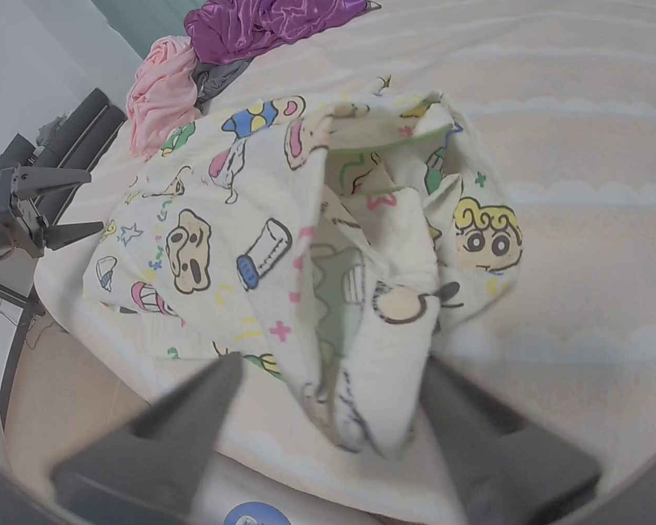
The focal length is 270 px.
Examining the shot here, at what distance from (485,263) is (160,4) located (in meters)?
2.204

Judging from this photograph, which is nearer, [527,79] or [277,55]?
[527,79]

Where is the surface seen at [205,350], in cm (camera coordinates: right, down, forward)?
(-7.4, 5.6, 15.6)

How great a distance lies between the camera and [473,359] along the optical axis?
3.89 inches

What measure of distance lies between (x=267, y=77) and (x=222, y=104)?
0.075 m

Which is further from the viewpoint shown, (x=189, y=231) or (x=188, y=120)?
(x=188, y=120)

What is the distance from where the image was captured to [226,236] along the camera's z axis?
13.2 centimetres

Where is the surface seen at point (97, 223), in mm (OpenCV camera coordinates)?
(-278, -37, 258)

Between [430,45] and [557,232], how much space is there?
8.85 inches

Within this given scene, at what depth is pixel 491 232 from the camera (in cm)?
10.7

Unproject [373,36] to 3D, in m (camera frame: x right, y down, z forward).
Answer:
(0.058, -0.266, 0.249)

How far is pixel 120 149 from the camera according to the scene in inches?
17.44

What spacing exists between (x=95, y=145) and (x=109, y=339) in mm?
2024

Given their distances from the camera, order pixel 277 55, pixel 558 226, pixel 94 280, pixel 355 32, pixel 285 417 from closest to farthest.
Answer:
1. pixel 558 226
2. pixel 285 417
3. pixel 94 280
4. pixel 355 32
5. pixel 277 55

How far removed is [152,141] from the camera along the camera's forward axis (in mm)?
270

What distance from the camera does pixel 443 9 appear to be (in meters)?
0.226

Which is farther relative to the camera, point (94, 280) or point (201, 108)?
point (201, 108)

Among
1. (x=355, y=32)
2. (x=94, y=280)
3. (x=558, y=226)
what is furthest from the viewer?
(x=355, y=32)

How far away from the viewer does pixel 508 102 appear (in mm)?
144

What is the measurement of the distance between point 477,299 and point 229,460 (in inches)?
6.04

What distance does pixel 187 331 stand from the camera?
165mm

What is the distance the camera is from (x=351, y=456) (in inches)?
4.22

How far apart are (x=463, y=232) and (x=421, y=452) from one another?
0.311ft
